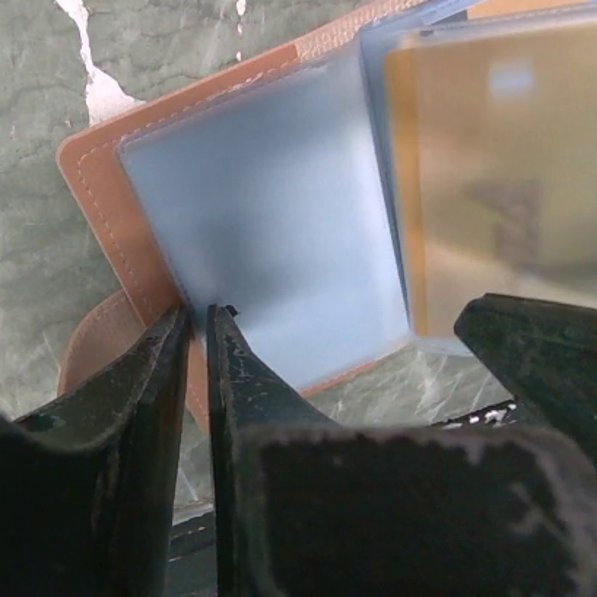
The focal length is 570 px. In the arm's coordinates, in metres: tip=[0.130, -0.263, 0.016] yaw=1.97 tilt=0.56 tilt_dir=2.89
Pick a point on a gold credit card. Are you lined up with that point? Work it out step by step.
Gold credit card: pixel (530, 133)
Going straight down, the gripper lands at: (211, 304)
Error right in the image ≈ 0.064 m
Error up in the image ≈ 0.050 m
Image right, in the arm's axes = (cos(yaw), sin(yaw)) = (cos(1.97), sin(1.97)) = (-0.389, 0.921)
Image up, in the arm's axes = (-sin(yaw), cos(yaw)) = (-0.921, -0.389)
Move = error right · image right + error up · image up = 0.064 · (-0.389, 0.921) + 0.050 · (-0.921, -0.389) = (-0.071, 0.039) m
New position = tip + move = (0.130, -0.263) + (-0.071, 0.039) = (0.059, -0.224) m
Length of the move = √((-0.071)² + 0.039²) = 0.081 m
Lined up (within 0.02 m)? 0.081 ≥ 0.02, so no
